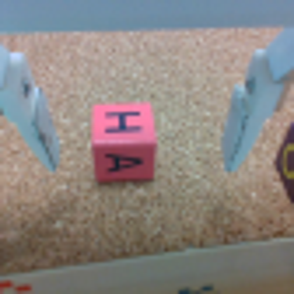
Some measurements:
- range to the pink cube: 204 mm
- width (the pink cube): 35 mm
